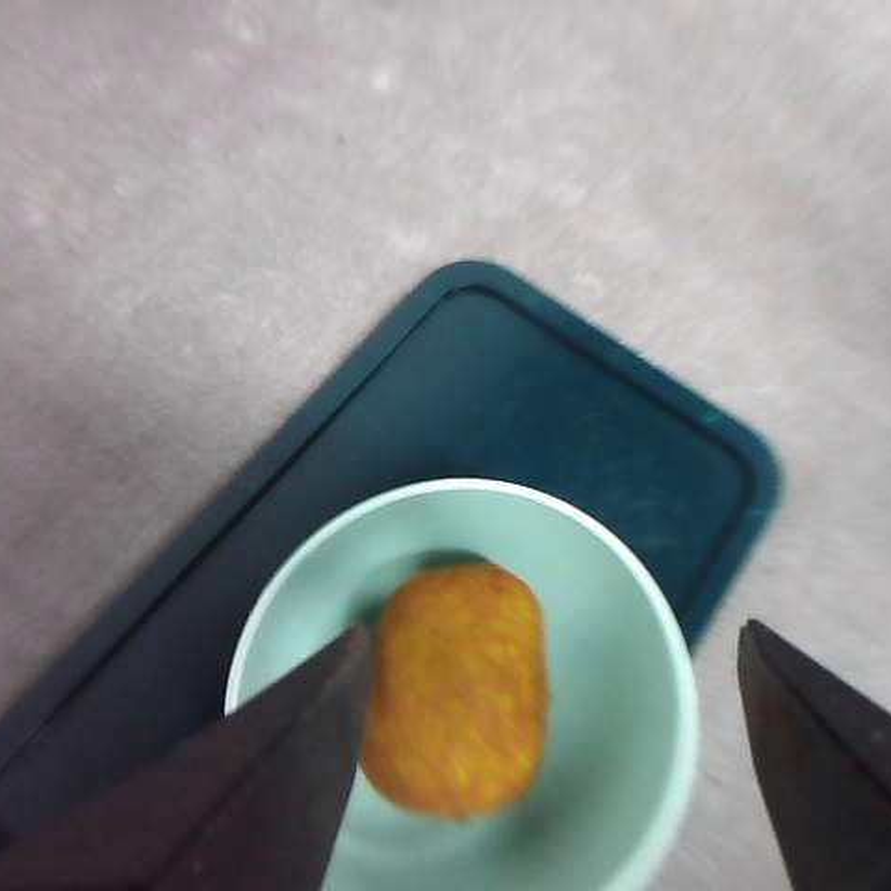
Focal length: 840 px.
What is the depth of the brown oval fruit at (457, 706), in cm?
23.3
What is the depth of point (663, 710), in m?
0.237
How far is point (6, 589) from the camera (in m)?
0.270
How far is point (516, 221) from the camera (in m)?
0.361
